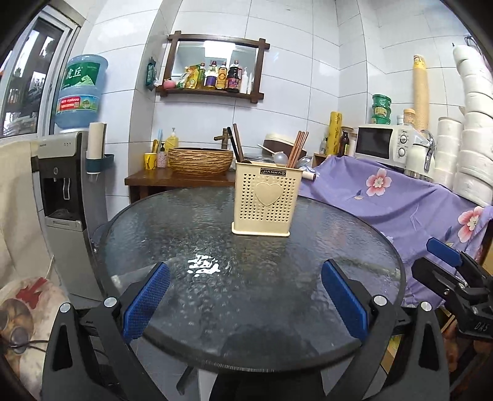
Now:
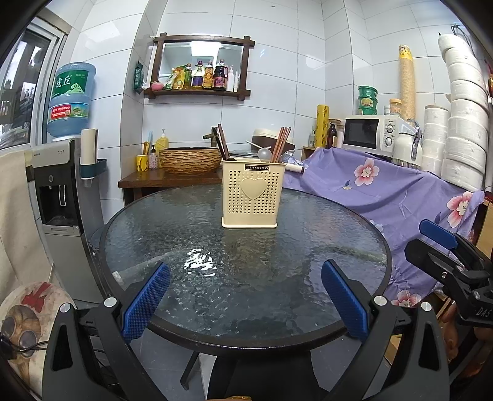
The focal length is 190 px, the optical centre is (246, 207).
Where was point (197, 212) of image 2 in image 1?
[205, 216]
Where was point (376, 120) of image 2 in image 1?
[390, 130]
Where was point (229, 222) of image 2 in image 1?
[240, 229]
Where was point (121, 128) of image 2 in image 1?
[131, 124]
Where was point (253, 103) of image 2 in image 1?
[266, 107]
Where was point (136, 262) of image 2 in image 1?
[139, 265]
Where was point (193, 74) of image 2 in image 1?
[206, 74]
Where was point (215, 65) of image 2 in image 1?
[229, 66]
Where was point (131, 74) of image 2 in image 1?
[144, 70]
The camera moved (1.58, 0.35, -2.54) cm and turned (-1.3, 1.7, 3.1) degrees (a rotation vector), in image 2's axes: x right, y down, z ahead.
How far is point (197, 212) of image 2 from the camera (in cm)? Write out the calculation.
In image 1: (205, 216)
Lens distortion: small
Without the rotation = (205, 216) rotated by (1.3, -1.7, -3.1) degrees = (200, 214)
Shift in x = 200 − 197 = 3 px, too small to triangulate
Depth by eye ≈ 52.6 cm
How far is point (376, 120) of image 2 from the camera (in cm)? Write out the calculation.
In image 1: (390, 130)
Lens distortion: too large to triangulate
Depth by eye ≈ 82.3 cm
